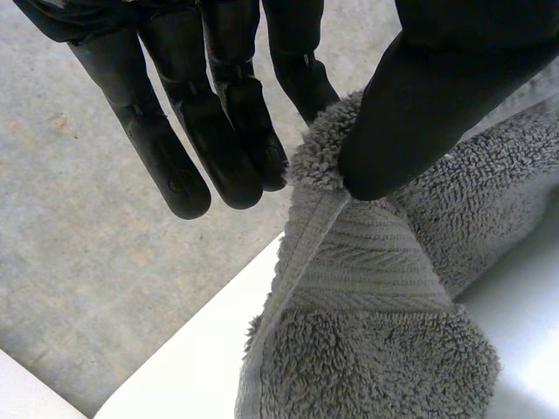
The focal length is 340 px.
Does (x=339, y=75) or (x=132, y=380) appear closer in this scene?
(x=132, y=380)

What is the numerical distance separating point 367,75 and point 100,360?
76.4 cm

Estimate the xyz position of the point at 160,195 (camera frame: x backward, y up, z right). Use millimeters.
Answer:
(-626, 32, -219)

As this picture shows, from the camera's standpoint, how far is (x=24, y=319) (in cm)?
57.6

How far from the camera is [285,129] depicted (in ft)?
2.244

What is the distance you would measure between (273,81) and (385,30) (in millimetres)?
281

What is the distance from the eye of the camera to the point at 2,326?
1.865ft

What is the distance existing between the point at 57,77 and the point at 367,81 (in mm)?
584

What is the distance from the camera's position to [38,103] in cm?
56.7

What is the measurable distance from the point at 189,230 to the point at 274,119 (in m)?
0.273

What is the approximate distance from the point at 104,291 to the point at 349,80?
0.631 m

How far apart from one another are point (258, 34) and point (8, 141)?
0.477m

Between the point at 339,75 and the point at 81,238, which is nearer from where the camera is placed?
the point at 81,238

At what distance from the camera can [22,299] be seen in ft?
1.883

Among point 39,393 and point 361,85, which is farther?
point 361,85

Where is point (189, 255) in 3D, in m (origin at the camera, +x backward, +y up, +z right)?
(-0.645, -0.081, -0.170)

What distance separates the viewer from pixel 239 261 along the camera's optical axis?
67.0cm

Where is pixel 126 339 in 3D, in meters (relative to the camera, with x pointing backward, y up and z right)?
(-0.621, -0.231, -0.281)

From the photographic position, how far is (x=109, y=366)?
0.615m

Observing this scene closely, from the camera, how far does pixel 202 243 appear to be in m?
0.650

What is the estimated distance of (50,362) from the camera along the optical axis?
590mm
